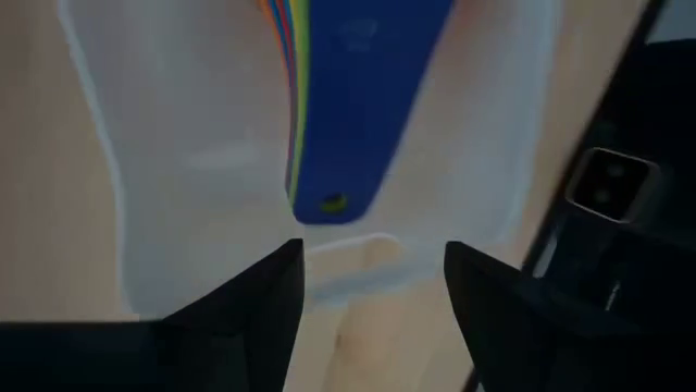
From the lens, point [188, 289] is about 7.3 in away.
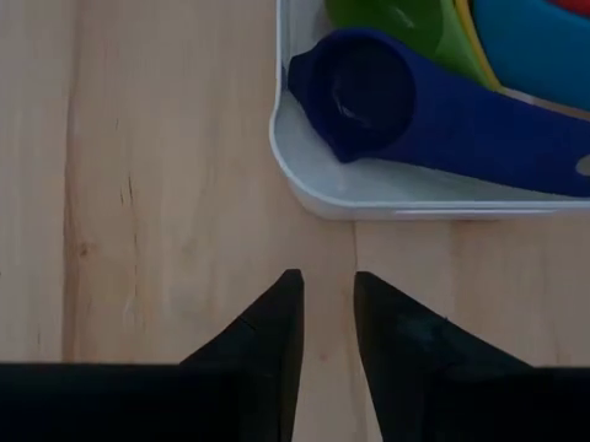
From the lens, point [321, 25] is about 7.8 in away.
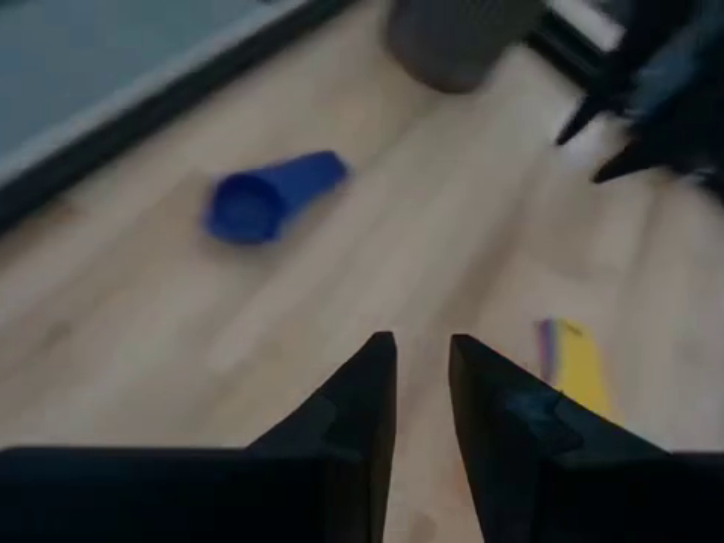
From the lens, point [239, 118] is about 14.9 in away.
